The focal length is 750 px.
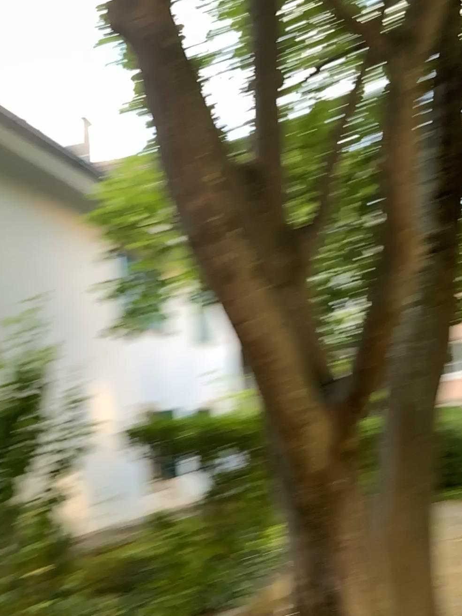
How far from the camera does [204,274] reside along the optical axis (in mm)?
2687

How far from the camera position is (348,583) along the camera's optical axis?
137 inches

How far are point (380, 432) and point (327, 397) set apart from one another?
14.7 inches

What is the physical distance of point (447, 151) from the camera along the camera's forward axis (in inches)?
97.9

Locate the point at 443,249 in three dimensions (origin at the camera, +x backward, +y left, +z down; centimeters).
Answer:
(-264, -75, -20)

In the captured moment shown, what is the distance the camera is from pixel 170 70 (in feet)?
8.68

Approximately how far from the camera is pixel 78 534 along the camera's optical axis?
173 inches

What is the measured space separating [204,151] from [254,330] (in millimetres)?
674

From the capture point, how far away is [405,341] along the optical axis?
2872 millimetres

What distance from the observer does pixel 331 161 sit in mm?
3495

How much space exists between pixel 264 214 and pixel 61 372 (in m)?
2.40

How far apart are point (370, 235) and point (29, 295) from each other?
2.18 metres

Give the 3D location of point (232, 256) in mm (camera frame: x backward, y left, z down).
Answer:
(-2631, -7, -179)

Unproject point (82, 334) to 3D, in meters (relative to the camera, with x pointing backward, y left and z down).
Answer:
(-4.85, 0.96, 0.17)

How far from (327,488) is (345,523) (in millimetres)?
207

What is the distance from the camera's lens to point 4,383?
4362 mm

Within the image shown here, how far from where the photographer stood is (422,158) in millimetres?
2464

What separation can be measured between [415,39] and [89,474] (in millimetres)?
3107
